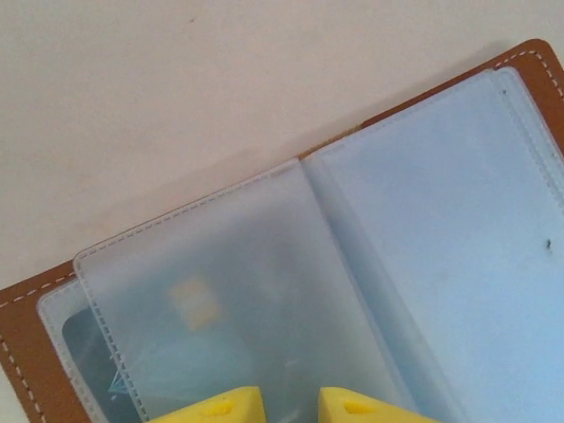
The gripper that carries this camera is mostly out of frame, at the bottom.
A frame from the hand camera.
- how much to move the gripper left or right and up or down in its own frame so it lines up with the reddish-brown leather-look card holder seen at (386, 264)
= 2.7 centimeters right, then 2.0 centimeters up
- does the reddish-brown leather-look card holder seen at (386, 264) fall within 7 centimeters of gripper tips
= yep
